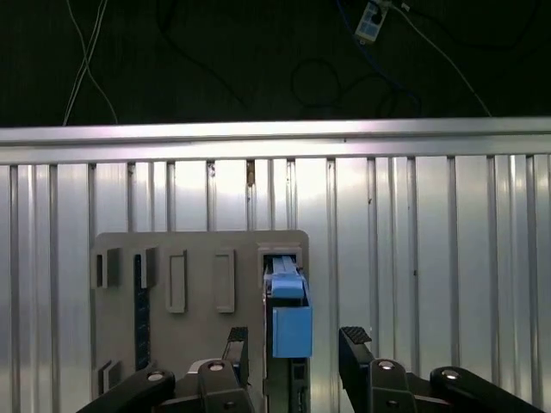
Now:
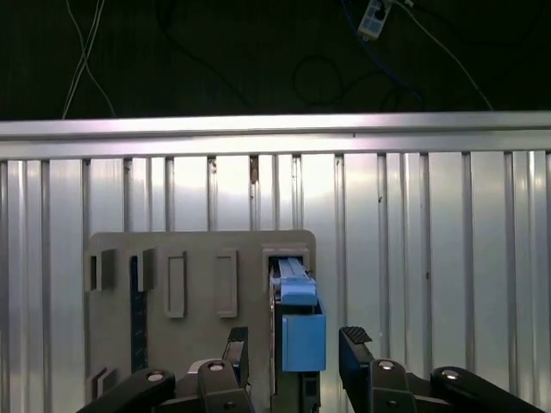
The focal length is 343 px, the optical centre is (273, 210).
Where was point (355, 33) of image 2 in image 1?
[353, 37]
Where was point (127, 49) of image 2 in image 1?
[128, 52]
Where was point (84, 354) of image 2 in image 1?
[90, 348]
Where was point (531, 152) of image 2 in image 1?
[512, 156]
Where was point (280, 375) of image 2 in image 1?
[271, 361]
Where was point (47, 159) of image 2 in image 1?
[55, 163]
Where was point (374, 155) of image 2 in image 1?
[364, 159]
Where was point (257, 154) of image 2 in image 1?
[254, 158]
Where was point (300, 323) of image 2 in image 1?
[288, 314]
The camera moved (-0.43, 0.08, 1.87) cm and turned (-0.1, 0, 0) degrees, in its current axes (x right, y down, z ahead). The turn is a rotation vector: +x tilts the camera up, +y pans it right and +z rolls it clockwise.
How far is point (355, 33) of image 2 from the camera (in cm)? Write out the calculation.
Match in image 1: (353, 37)
Lens distortion: small
Without the rotation = (353, 37) rotated by (0.1, 0, 0) degrees = (353, 36)
Disparity in y = 36 − 33 = 3 px, too small to triangulate
Estimated depth ≈ 115.3 cm
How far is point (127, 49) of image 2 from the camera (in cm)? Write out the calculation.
Match in image 1: (128, 52)
Lens distortion: small
Without the rotation = (128, 52) rotated by (0.1, 0, 0) degrees = (128, 51)
Disparity in y = 51 − 49 = 2 px, too small to triangulate
Estimated depth ≈ 117.0 cm
